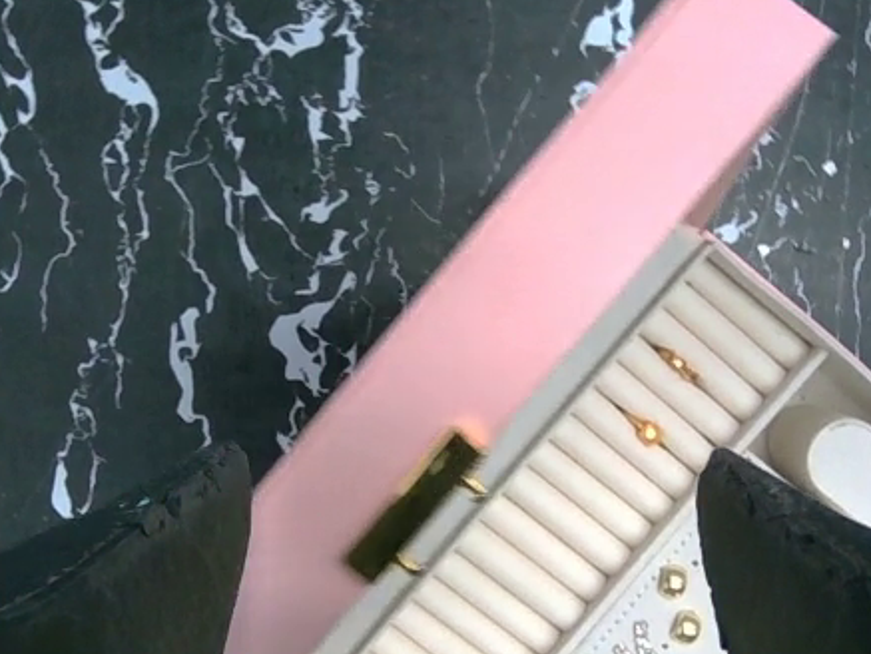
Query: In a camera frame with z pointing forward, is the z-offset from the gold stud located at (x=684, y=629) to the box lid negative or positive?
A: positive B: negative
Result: B
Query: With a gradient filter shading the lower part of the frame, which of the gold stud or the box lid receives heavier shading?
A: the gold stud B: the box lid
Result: A
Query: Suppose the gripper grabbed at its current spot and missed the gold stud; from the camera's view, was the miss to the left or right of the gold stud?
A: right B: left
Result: B
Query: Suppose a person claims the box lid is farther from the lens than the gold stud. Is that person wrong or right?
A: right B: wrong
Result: B
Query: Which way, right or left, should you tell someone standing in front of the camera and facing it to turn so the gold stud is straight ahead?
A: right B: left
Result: B
